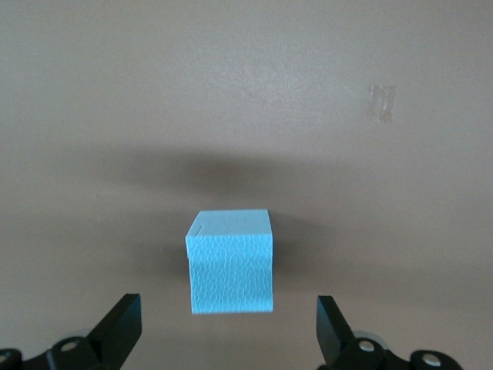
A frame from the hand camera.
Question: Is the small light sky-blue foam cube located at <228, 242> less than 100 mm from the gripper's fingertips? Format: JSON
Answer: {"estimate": true}

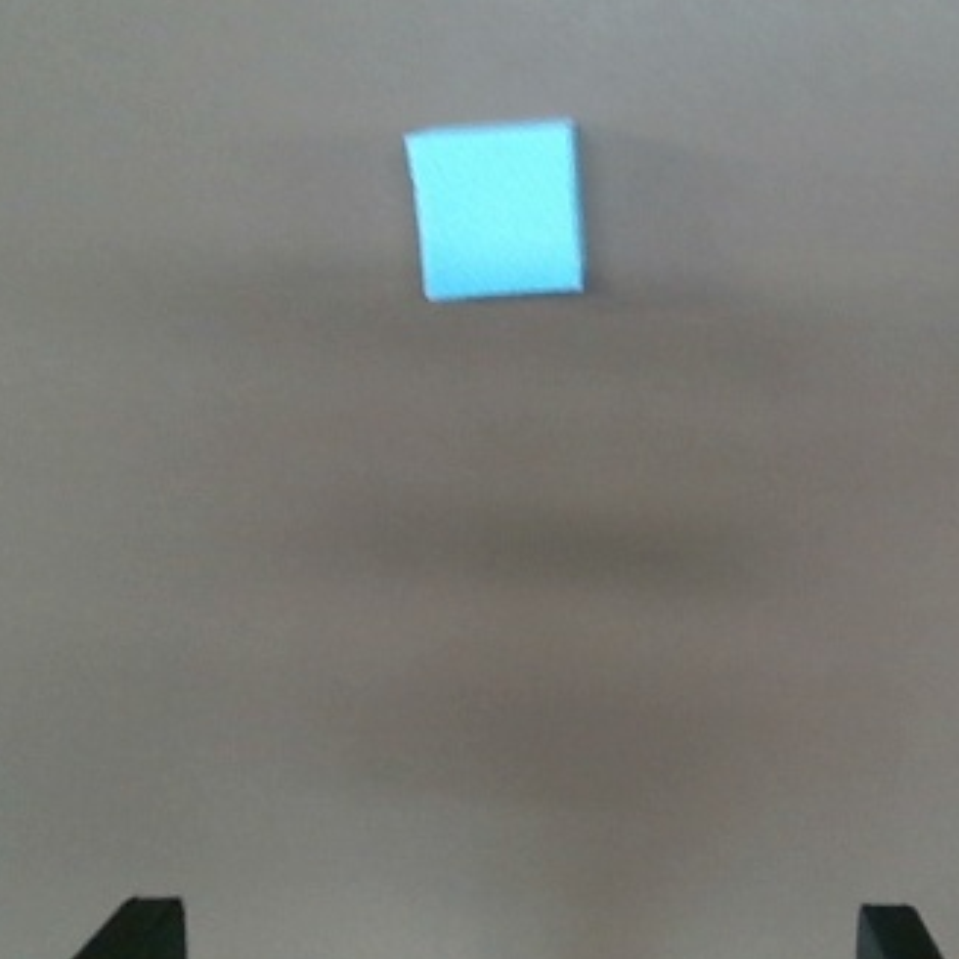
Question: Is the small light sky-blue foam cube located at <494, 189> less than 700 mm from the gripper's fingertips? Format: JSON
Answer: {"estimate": true}

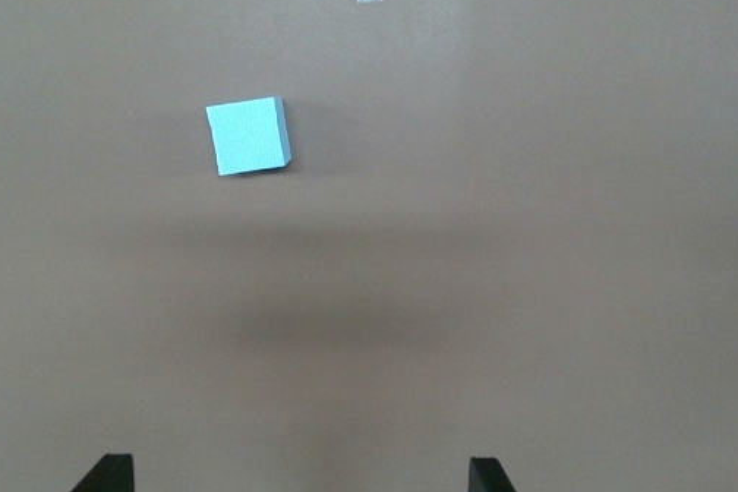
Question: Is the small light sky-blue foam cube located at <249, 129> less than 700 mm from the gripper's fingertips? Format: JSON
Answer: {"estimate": true}

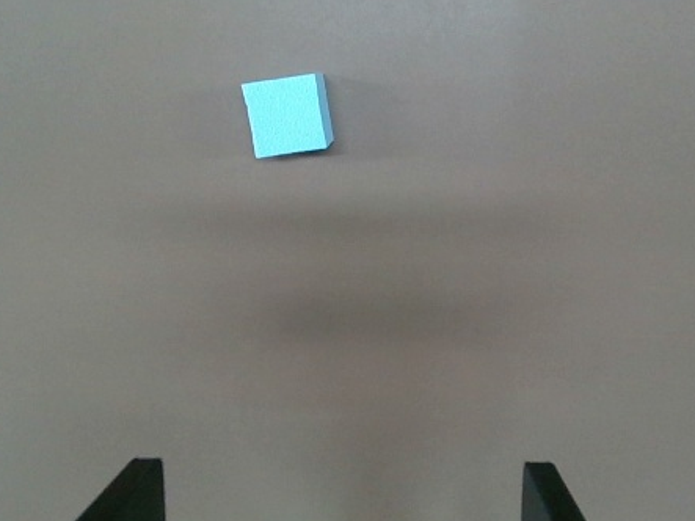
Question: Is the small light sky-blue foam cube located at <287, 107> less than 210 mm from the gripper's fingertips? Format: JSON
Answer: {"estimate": false}

